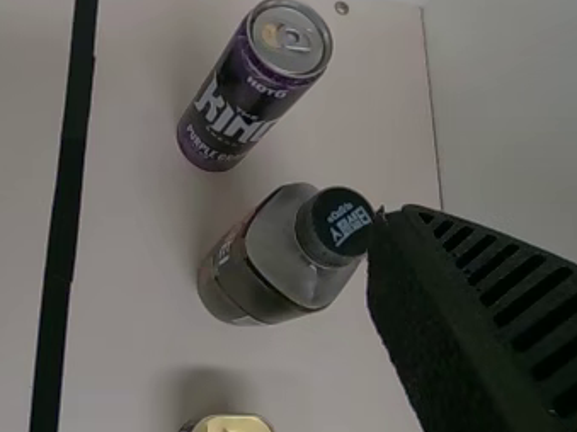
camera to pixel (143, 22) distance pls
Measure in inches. Approximately 20.8 inches.
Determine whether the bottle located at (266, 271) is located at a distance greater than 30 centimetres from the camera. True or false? True.
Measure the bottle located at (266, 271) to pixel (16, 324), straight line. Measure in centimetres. Approximately 17.7 centimetres.
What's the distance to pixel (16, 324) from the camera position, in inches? Approximately 16.7 inches.
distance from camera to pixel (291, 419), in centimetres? Approximately 48.5 centimetres.
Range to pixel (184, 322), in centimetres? Approximately 47.2 centimetres.
